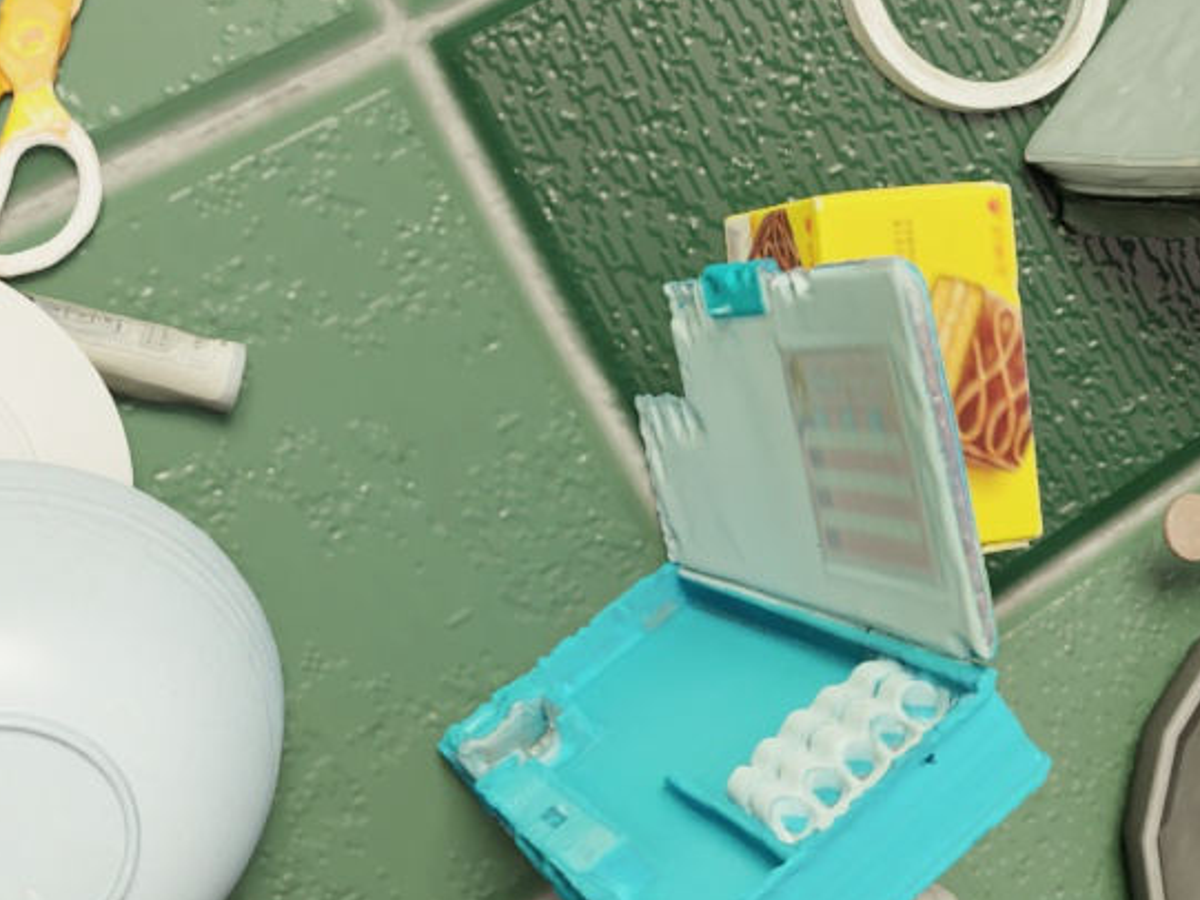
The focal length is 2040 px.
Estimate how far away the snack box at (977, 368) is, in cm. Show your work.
Edge pixels: (989, 181), (989, 553)
Real size ≈ 11.1 cm
Size in pixels = 553 − 181 = 372 px
Distance from the camera = focal length × real size / size in pixels = 2040 × 11.1 / 372 = 60.9 cm
